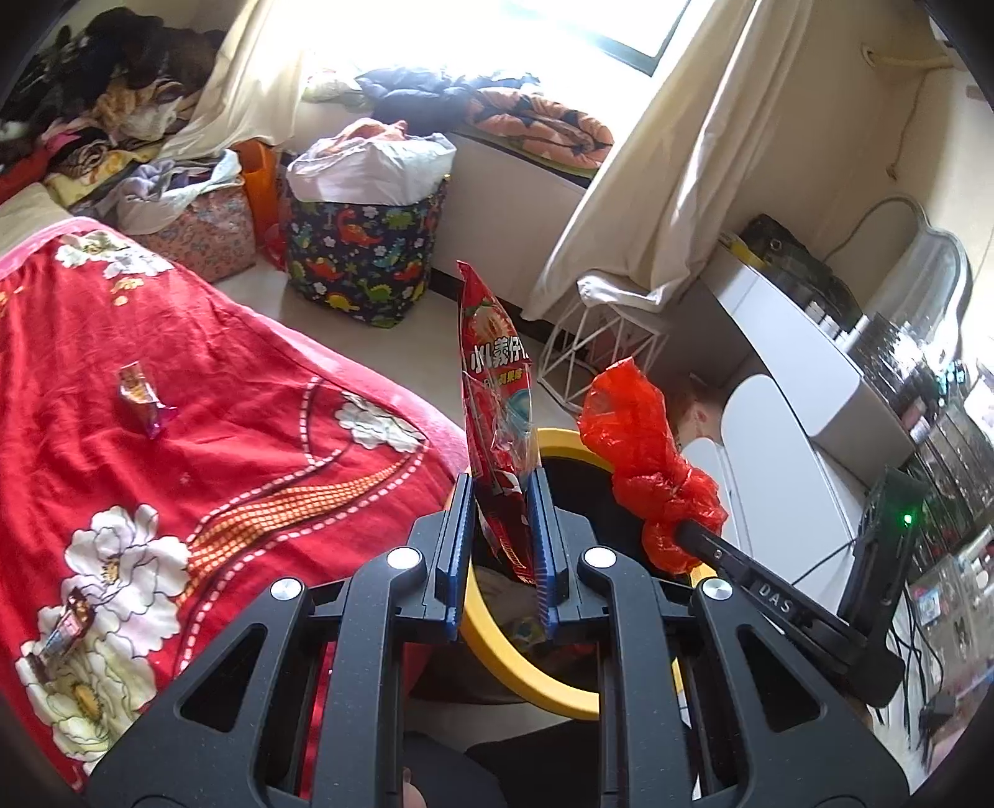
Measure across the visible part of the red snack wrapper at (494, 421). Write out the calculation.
Actual size ≈ 2.0 cm
Edges: (466, 424), (532, 419)
Size in pixels = √((532 - 466)² + (424 - 419)²) = 66 px
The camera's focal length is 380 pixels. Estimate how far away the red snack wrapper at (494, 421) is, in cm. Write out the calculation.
Depth = focal length × actual size / size in pixels = 380 × 2.0 / 66 = 11.5 cm
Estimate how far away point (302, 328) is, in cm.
108.0
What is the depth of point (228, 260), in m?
1.05
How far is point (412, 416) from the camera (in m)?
0.35
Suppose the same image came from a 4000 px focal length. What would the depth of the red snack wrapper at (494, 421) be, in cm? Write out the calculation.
Depth = focal length × actual size / size in pixels = 4000 × 2.0 / 66 = 121.2 cm
